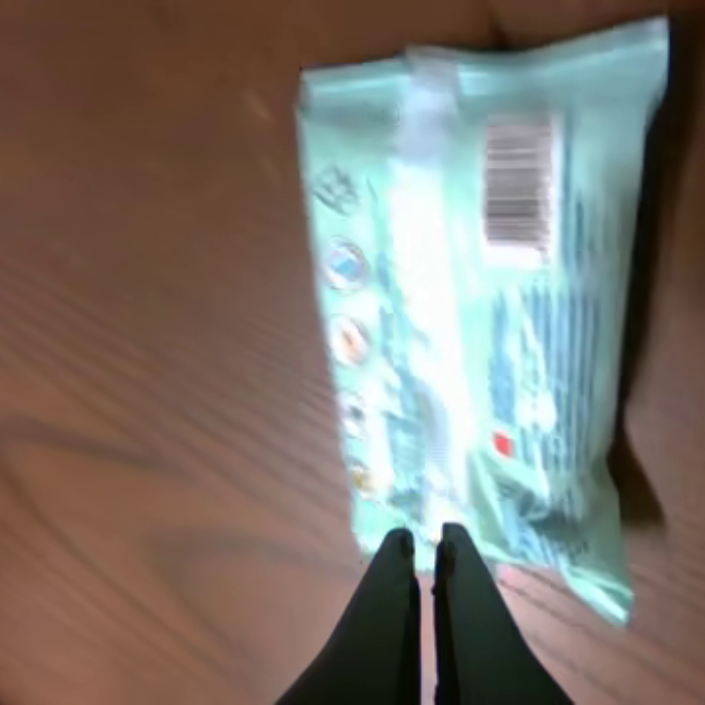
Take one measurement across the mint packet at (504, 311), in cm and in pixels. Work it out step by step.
Physical size: about 7.4 cm
Edges: (317, 299), (624, 320)
Size in the image = sqrt((624 - 317)^2 + (320 - 299)^2) = 308 px
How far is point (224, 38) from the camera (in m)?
0.173
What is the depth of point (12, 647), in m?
0.303
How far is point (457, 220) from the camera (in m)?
0.135
